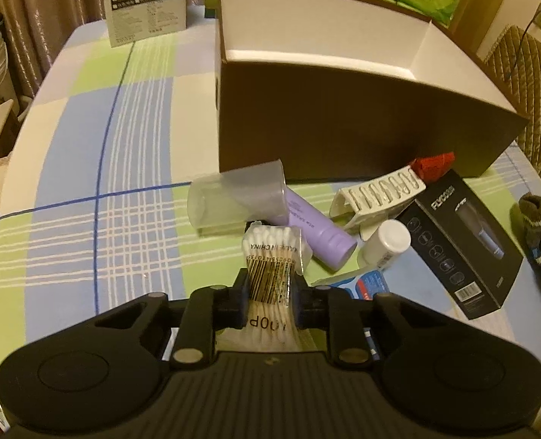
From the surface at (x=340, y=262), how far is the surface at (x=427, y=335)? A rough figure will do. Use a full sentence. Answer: The distance from the surface at (x=340, y=262) to the surface at (x=427, y=335) is 12 centimetres.
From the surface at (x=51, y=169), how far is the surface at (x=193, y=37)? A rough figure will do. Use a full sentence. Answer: The distance from the surface at (x=51, y=169) to the surface at (x=193, y=37) is 28 centimetres.
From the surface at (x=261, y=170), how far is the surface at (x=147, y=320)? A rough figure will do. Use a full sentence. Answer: The distance from the surface at (x=261, y=170) to the surface at (x=147, y=320) is 14 centimetres.
